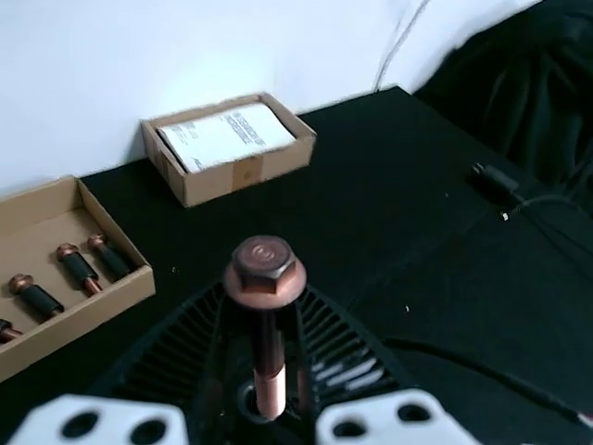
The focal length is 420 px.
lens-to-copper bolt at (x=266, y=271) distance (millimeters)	106
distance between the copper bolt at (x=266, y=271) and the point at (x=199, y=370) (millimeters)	28
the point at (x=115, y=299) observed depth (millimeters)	351
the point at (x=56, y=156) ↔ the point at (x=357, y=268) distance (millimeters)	338
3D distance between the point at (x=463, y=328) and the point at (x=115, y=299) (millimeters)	327
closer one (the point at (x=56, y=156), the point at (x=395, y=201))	point at (x=56, y=156)
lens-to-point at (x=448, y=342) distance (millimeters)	405
